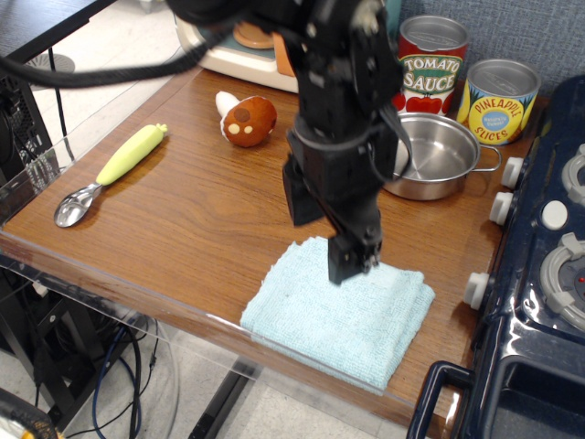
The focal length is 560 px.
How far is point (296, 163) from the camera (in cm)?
35.5
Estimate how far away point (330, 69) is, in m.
0.263
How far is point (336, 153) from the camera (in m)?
0.281
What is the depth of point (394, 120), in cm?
29.6
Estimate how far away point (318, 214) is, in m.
0.389
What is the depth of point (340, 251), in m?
0.312
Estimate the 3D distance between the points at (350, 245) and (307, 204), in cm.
7.2
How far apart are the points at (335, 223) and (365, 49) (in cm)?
12.0
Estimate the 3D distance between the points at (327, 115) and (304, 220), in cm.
12.6
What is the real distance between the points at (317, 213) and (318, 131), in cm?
11.1
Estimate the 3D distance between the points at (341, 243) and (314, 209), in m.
0.074
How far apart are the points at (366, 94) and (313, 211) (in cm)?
13.9
